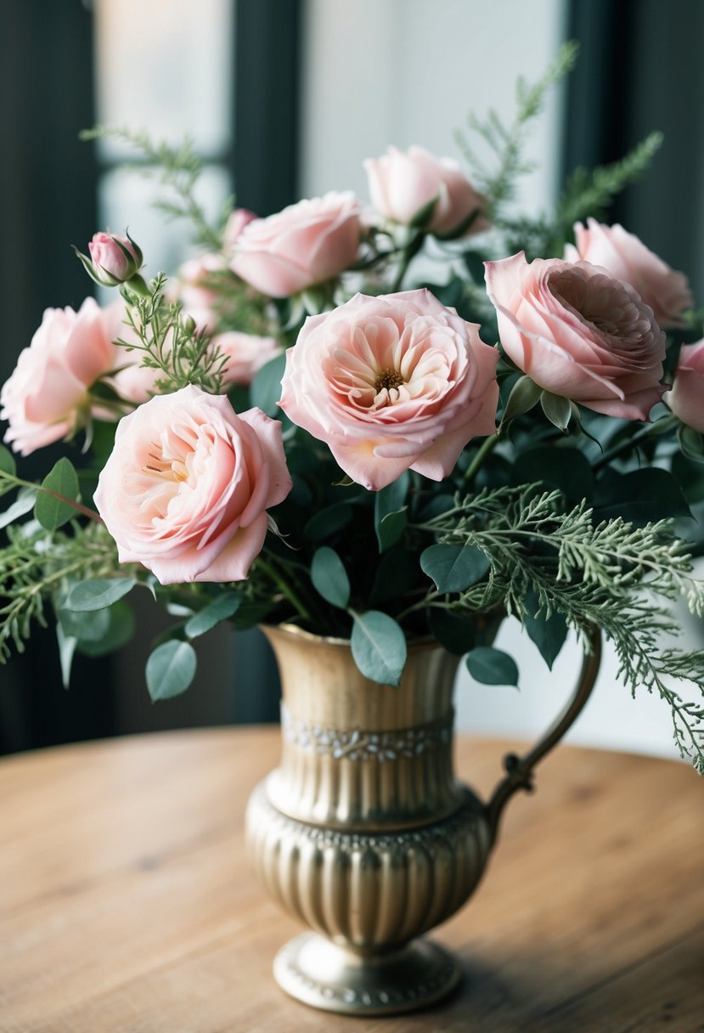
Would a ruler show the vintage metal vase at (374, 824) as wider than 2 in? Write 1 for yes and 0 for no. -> 1
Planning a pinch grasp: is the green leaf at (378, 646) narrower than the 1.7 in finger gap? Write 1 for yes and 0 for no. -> 1
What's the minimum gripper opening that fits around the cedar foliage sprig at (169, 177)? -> Roughly 1.3 in
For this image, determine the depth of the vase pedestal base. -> Roughly 32.5 in
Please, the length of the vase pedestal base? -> Roughly 3.5 in
